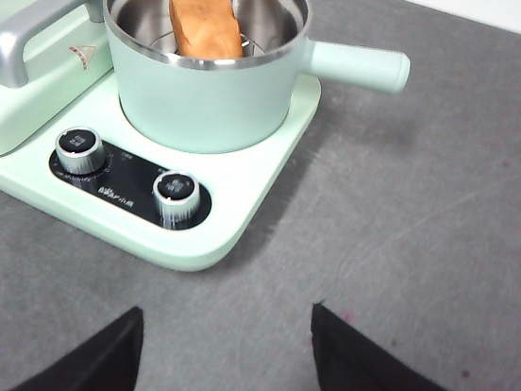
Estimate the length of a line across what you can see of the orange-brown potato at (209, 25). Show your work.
Actual size ≈ 5.1 cm
Endpoints: (173, 27), (239, 24)
Size in pixels = sqrt((239 - 173)^2 + (27 - 24)^2) = 66 px
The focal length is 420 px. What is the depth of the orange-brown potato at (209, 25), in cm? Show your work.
Depth = focal length * actual size / size in pixels = 420 * 5.1 / 66 = 32.5 cm
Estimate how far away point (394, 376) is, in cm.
8.2
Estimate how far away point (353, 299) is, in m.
0.341
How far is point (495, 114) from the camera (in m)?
0.490
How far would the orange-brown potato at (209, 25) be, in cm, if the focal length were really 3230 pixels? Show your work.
Depth = focal length * actual size / size in pixels = 3230 * 5.1 / 66 = 249.6 cm
